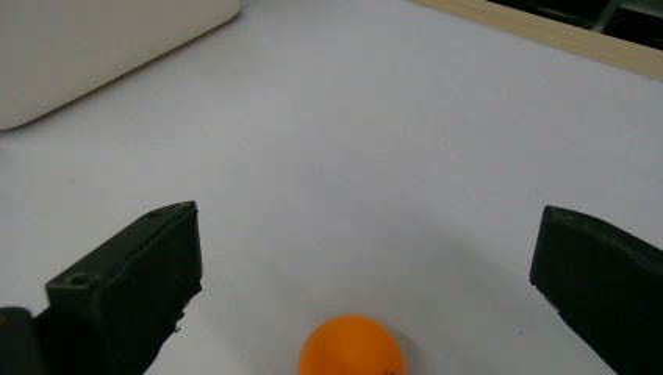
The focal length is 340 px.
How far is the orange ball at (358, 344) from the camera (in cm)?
12.6
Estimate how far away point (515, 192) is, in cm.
19.0
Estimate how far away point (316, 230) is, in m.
0.182
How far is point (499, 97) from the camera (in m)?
0.237
